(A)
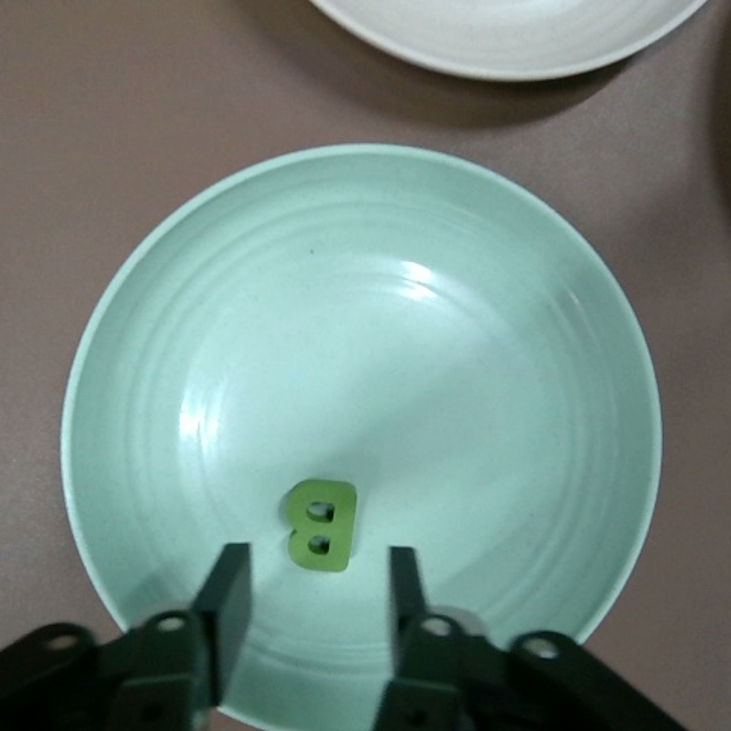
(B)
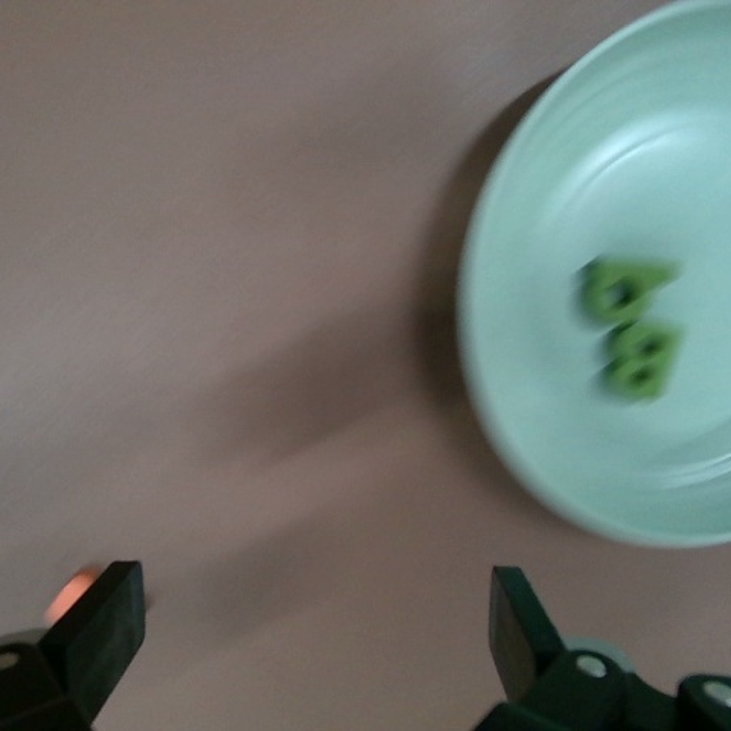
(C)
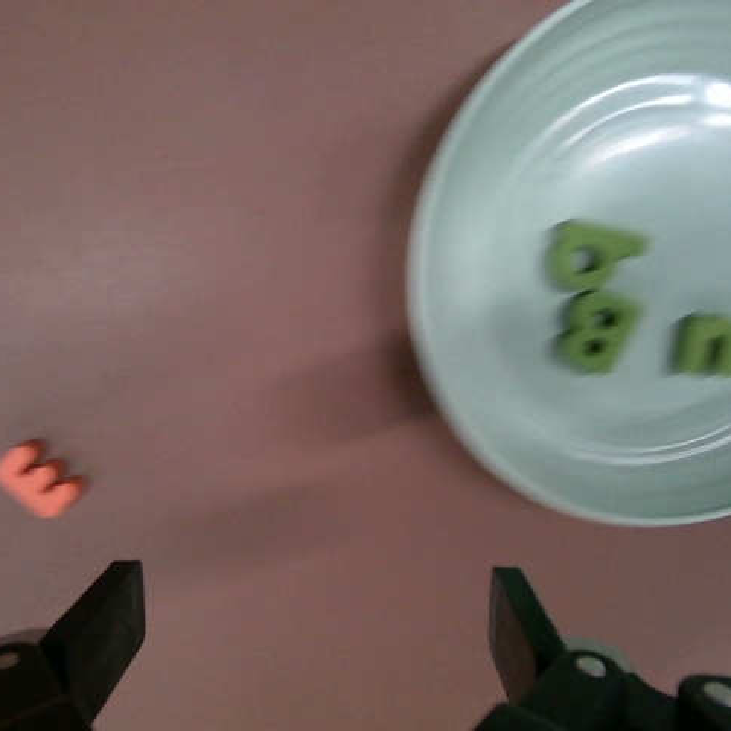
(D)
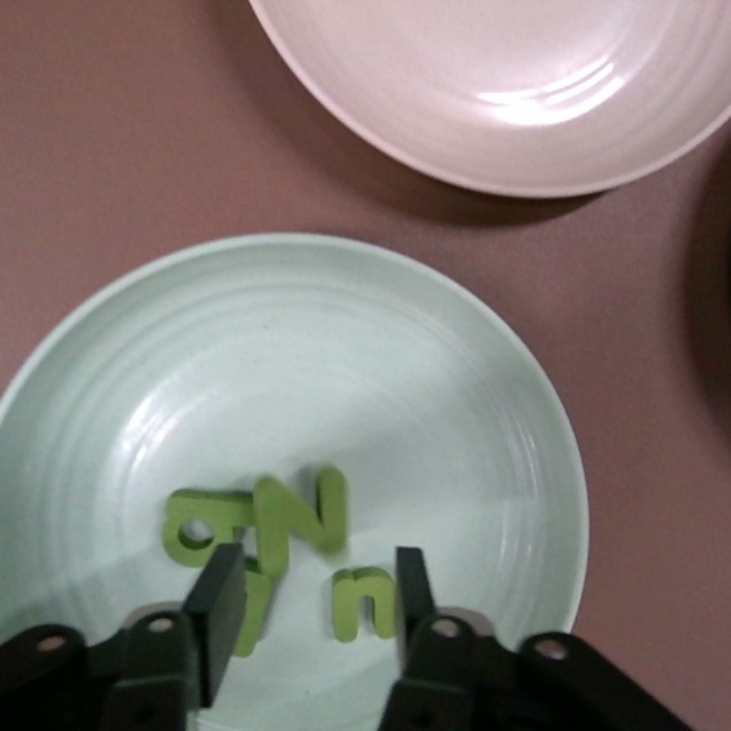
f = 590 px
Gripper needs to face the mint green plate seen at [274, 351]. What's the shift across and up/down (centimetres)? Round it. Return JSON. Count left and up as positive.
{"left_cm": 2, "up_cm": 7}
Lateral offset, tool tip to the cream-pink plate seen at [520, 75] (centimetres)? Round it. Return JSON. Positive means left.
{"left_cm": -7}
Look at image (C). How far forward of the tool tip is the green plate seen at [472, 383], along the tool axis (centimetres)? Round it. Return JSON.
{"estimate_cm": 7}
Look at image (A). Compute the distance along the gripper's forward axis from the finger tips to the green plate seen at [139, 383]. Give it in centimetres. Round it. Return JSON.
{"estimate_cm": 4}
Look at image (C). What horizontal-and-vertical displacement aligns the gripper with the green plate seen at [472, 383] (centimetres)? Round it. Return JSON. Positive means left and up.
{"left_cm": -6, "up_cm": 5}
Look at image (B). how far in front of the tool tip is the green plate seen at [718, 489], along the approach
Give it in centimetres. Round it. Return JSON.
{"estimate_cm": 8}
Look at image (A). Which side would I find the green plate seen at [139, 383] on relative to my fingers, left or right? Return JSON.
{"estimate": "left"}
